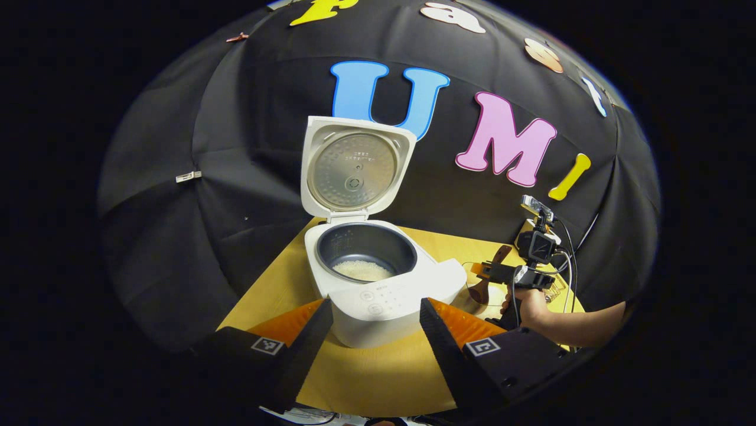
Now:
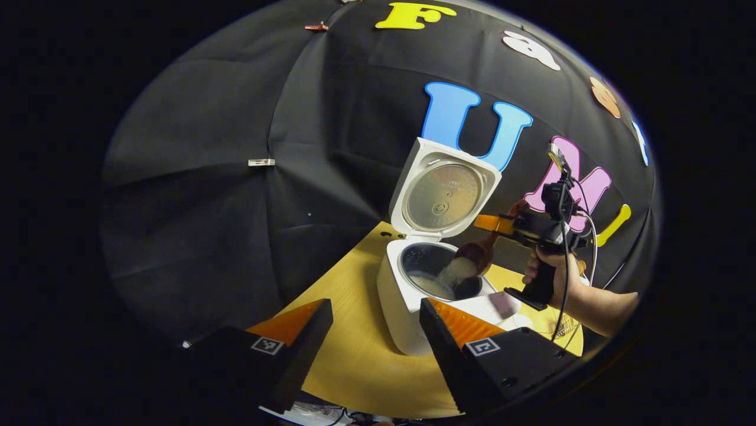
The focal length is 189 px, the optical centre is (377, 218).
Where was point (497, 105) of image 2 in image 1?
[408, 71]
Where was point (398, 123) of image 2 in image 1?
[310, 110]
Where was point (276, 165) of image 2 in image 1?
[203, 176]
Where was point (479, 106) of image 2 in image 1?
[388, 76]
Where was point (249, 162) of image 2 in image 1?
[177, 179]
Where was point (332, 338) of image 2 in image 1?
hidden
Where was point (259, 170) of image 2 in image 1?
[188, 184]
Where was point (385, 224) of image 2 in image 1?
hidden
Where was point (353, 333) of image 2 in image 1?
hidden
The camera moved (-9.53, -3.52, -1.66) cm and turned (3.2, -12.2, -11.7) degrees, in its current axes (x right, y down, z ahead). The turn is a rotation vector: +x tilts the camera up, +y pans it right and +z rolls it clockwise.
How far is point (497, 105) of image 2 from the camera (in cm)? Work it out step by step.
Same point in image 1: (408, 71)
Lens distortion: too large to triangulate
Depth by eye ~ 36.8 cm
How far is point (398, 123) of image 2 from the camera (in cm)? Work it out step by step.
Same point in image 1: (310, 110)
Lens distortion: too large to triangulate
Depth by eye ~ 51.4 cm
